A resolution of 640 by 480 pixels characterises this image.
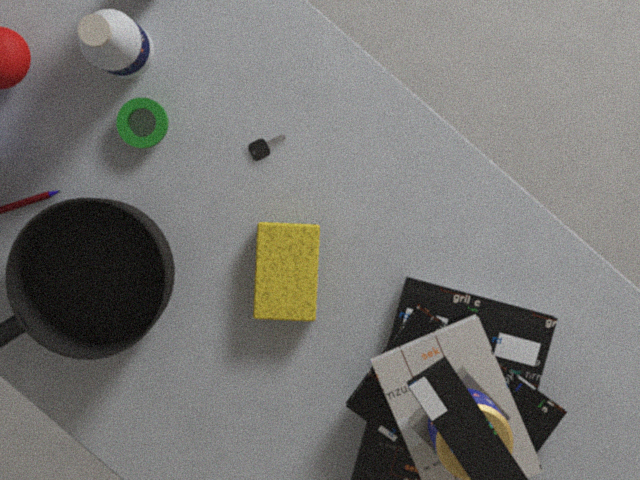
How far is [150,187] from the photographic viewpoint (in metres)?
1.572

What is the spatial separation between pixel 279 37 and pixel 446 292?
0.335 meters

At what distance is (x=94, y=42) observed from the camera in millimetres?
1334

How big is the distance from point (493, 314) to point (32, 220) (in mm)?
505

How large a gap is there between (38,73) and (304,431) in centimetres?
49.4

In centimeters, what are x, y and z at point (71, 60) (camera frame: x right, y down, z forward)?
(-27.4, -19.8, 156.5)

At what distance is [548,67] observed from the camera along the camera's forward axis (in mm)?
2435

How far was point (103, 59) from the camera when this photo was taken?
1.406m

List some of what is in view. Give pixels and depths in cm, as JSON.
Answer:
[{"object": "key", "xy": [263, 147], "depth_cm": 156.6}]

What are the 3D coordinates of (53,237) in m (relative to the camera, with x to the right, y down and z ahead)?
(-0.295, -0.003, 1.570)

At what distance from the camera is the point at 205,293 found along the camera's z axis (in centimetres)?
157.7

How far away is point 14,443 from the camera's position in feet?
8.089

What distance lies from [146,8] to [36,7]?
12.1 cm

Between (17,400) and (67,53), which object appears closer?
(67,53)

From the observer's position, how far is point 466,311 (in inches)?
61.21

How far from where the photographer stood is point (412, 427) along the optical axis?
1.458 meters

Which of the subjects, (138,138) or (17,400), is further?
(17,400)

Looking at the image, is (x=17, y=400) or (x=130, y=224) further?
(x=17, y=400)
